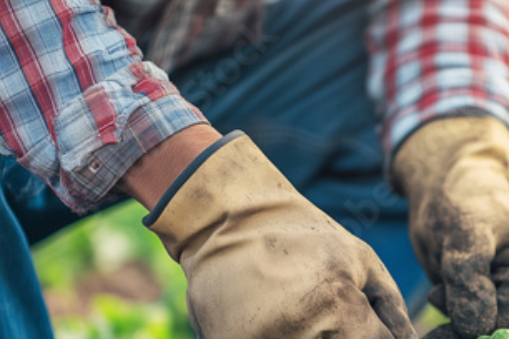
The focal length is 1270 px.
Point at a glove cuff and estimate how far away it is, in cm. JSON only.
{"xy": [217, 195], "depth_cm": 77.9}
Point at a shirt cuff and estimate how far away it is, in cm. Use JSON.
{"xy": [117, 135], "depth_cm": 77.6}
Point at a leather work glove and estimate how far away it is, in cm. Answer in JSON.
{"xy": [281, 281], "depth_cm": 76.2}
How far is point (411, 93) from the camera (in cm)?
102.2
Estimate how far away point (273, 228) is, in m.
0.78
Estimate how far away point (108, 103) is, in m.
0.78
